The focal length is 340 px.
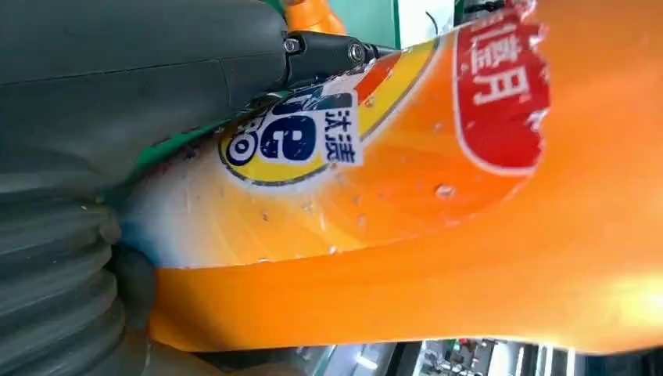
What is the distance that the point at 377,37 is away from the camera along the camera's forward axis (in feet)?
2.218
